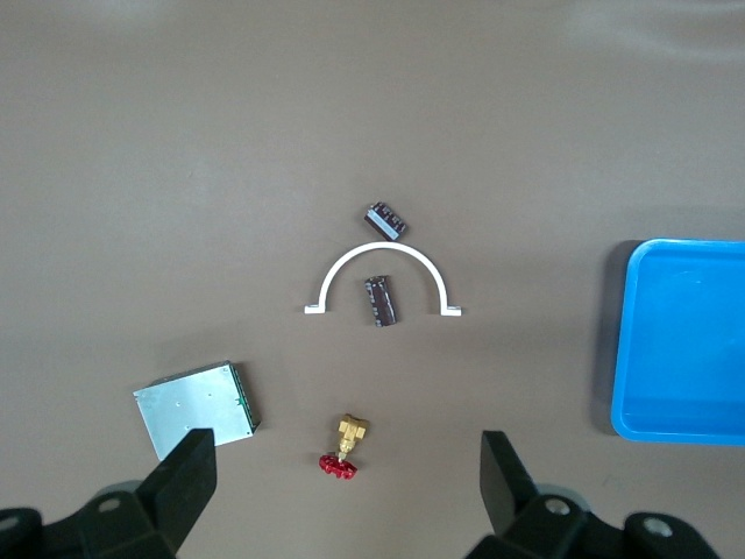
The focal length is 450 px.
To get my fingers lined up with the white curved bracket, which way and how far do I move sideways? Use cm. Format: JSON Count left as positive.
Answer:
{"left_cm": 7.2}
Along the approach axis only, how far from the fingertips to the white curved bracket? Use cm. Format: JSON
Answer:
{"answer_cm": 40.7}
